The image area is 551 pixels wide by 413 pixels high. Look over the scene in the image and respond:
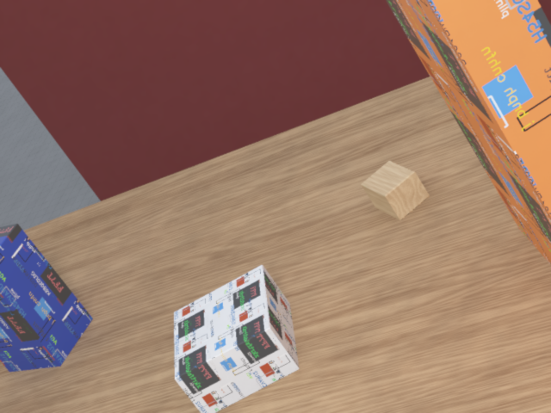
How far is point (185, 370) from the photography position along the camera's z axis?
1.171 metres

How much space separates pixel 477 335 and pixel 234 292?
23.6cm

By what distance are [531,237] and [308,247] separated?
0.874 feet

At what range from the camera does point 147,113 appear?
186.2 centimetres

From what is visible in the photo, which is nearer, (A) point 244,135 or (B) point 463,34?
(B) point 463,34

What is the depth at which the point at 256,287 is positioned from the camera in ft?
3.982

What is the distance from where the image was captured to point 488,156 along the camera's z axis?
3.446 ft

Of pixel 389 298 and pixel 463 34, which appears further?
pixel 389 298

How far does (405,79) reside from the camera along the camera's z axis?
1.747 m

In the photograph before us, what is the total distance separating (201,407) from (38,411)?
0.232 metres

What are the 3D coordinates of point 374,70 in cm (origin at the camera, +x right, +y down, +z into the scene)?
(12.0, -16.5, 174.8)

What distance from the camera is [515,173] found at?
3.151ft

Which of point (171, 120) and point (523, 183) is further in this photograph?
point (171, 120)

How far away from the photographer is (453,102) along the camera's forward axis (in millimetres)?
1055

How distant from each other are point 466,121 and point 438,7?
21.4 centimetres

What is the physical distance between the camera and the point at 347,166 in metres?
1.406

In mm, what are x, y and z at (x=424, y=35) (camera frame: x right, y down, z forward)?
(100, -115, 973)
